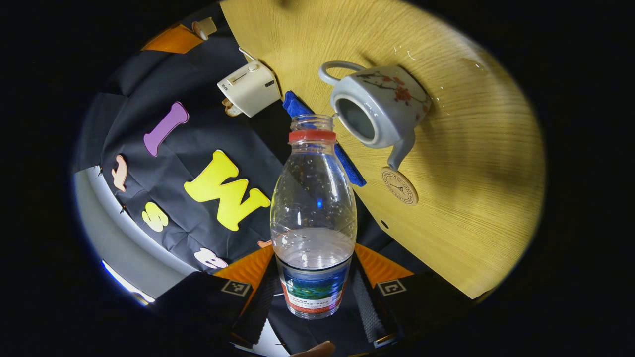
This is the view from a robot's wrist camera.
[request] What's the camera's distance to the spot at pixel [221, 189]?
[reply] roughly 59.5 centimeters
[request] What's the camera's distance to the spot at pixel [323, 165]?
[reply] roughly 9.0 centimeters
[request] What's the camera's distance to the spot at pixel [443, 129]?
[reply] roughly 10.9 centimeters
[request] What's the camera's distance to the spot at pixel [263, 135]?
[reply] roughly 57.2 centimeters
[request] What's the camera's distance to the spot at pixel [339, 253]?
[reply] roughly 8.8 centimeters
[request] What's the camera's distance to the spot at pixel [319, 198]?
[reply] roughly 8.5 centimeters
